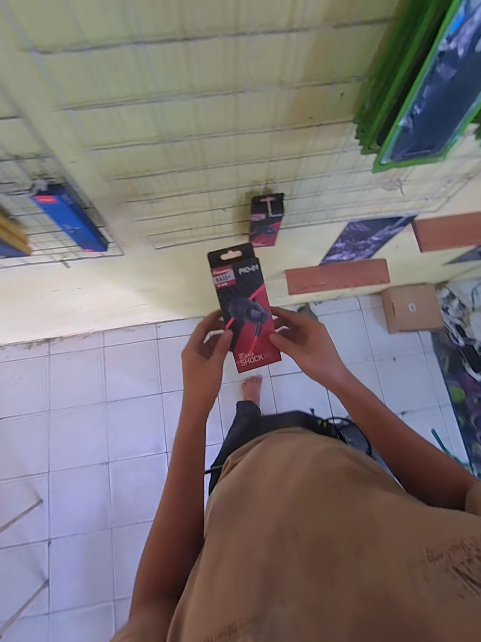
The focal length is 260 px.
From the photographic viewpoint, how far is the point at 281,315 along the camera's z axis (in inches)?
15.47

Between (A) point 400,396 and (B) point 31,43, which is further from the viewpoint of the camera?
(A) point 400,396

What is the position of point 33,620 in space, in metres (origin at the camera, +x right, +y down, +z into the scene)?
(-0.845, 1.222, 1.063)

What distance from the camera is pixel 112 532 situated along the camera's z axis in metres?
1.223

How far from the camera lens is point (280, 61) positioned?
1.040 ft

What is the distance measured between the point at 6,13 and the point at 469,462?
203.6cm

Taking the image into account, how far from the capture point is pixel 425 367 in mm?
1446

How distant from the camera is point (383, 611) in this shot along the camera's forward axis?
0.178 metres

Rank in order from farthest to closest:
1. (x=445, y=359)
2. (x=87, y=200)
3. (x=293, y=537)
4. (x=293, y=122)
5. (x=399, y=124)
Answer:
1. (x=445, y=359)
2. (x=87, y=200)
3. (x=293, y=122)
4. (x=399, y=124)
5. (x=293, y=537)

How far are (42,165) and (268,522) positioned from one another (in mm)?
579

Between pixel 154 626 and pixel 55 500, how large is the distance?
1387 mm

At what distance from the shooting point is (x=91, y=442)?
1.316 meters

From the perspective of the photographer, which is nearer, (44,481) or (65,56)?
(65,56)

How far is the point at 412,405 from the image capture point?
1405 mm

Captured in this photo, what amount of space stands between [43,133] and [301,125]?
1.207ft

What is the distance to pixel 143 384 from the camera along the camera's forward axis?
1440 millimetres

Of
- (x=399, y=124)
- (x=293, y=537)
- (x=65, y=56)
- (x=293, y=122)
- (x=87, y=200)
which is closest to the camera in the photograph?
(x=293, y=537)

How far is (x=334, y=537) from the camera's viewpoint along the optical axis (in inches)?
9.45

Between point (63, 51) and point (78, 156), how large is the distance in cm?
13.7

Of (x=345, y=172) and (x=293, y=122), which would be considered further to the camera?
(x=345, y=172)

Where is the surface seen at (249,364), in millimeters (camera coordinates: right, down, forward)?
(14, 66, 395)

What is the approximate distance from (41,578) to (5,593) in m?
0.129

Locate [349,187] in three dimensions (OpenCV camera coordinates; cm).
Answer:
(23.7, -29.0, 56.8)
